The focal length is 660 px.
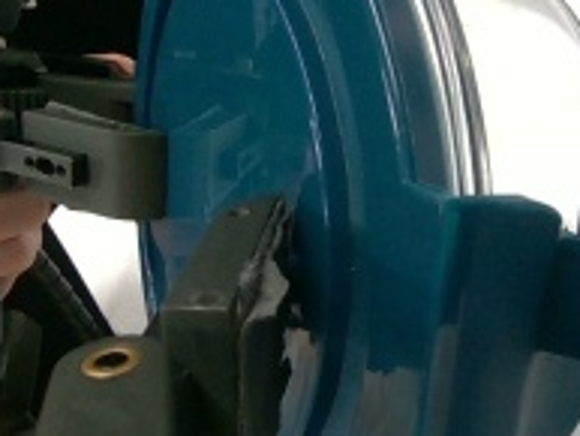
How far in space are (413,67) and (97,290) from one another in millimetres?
361

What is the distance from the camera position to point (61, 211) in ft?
1.693

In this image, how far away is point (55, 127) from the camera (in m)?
0.176

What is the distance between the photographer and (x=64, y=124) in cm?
17.4

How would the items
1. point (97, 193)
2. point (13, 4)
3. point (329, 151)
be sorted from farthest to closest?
point (13, 4) > point (97, 193) > point (329, 151)

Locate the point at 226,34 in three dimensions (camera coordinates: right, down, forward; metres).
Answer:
(-0.012, -0.037, 0.135)

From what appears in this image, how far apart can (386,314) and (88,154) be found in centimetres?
11.4

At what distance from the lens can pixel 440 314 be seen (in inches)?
2.78

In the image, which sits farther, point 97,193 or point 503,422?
point 97,193

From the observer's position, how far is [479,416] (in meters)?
0.076

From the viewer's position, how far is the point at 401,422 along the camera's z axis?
78 millimetres

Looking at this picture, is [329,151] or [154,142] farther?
[154,142]

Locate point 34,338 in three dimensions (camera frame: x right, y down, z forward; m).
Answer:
(-0.153, 0.073, 0.422)

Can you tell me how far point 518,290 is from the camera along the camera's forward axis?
0.073 meters

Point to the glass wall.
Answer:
[539,43]

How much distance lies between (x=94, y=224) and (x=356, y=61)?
40.5 centimetres

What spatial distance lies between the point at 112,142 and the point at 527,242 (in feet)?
0.399

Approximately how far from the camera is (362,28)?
82 mm
